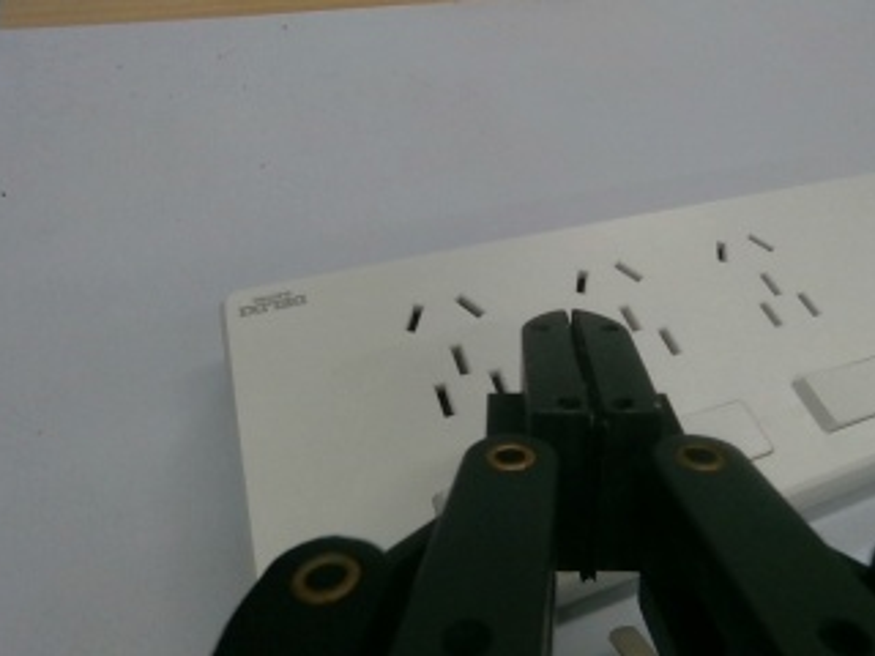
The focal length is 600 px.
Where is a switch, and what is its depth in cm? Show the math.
Location: (851, 392)
Endpoints: (845, 364), (864, 418)
Span in the image = √((864 − 845)² + (418 − 364)²) = 57 px
Real span ≈ 1.4 cm
Depth = focal length × real span ÷ span in the image = 600 × 1.4 ÷ 57 = 14.7 cm
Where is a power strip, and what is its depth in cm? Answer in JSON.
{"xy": [843, 345], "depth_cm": 15.1}
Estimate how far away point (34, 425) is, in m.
0.14
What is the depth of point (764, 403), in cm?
13.8
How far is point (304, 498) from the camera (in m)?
0.11
